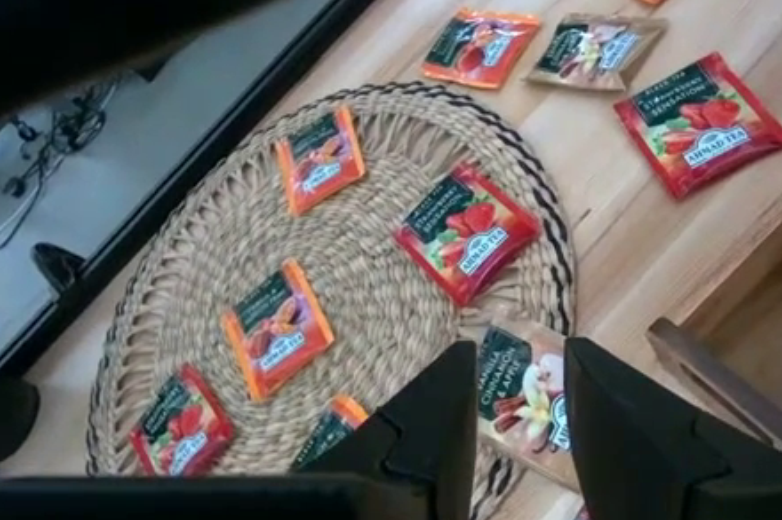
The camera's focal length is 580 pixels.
In a 180-degree rotated copy of this photo, is the gripper to the left of the red sachet at pixel (x=702, y=128)?
Options: yes | no
Answer:
no
Would a robot be mistaken if it reported that the red sachet at pixel (x=702, y=128) appears left of the red-orange sachet at pixel (x=477, y=50) in the camera image?
Options: no | yes
Answer:
yes
